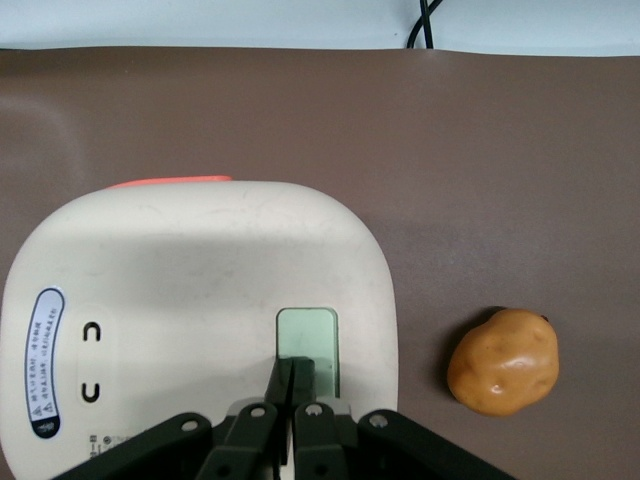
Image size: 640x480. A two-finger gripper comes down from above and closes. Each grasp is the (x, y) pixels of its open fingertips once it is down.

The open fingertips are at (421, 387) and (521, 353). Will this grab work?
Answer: No

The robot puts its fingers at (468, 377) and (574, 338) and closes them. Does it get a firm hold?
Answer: No

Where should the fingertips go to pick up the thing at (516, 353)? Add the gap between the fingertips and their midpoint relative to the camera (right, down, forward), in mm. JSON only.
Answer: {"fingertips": [[504, 301], [520, 413]], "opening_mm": 89, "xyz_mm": [150, 93, 306]}

